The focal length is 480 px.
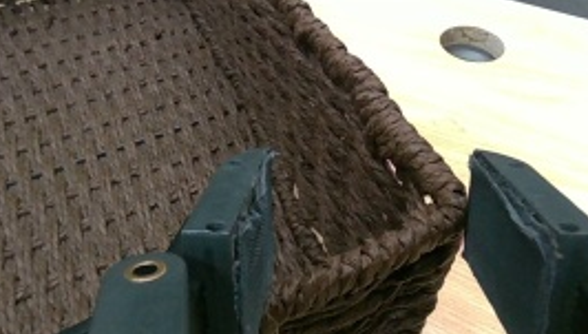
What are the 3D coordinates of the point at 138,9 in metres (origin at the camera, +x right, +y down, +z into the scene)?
(-0.116, -0.118, 0.366)

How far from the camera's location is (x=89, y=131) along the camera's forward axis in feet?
0.93

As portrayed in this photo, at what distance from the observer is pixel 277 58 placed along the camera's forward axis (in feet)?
0.72

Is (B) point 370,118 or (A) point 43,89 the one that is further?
(A) point 43,89

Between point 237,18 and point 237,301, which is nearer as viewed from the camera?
point 237,301

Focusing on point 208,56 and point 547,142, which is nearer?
point 547,142

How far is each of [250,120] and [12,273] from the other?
13.9 centimetres

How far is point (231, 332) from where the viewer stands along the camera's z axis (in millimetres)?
74

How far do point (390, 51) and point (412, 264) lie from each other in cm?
26.5

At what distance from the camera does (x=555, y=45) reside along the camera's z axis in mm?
357

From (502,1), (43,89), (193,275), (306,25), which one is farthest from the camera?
(502,1)

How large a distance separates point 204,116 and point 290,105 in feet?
0.28

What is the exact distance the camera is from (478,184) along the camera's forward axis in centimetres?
9.4

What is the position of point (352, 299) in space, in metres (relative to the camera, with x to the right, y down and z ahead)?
(0.014, 0.031, 0.113)

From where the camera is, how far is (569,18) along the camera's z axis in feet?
1.25

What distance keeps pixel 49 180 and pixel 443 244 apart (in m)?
0.22

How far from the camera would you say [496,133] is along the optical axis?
0.29 metres

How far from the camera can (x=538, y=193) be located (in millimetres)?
78

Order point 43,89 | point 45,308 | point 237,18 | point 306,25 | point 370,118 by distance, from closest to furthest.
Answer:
point 370,118
point 306,25
point 45,308
point 237,18
point 43,89

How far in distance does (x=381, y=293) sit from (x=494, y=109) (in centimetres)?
23.0

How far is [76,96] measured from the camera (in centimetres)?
30.4

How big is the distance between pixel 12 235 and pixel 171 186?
0.08 meters

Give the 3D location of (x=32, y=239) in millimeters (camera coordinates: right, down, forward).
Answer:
(-124, 35, 239)
